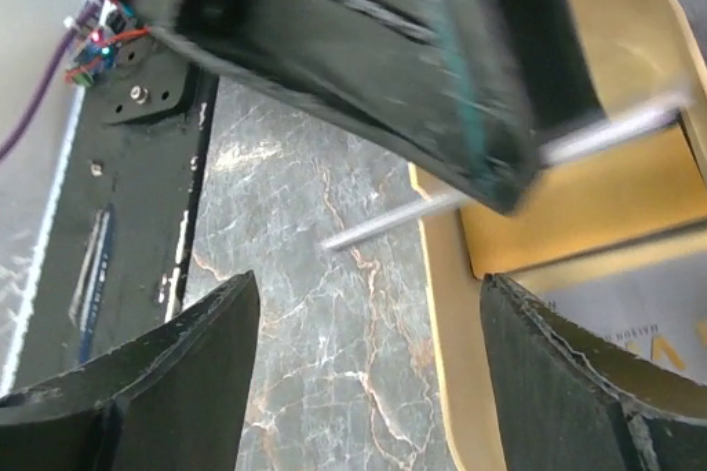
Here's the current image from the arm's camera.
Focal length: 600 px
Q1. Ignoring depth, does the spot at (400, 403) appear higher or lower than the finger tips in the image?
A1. In the image, the spot at (400, 403) appears lower than the finger tips.

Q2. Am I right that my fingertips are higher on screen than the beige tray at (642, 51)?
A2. No.

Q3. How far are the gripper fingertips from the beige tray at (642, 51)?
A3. Close to 15.6 centimeters.

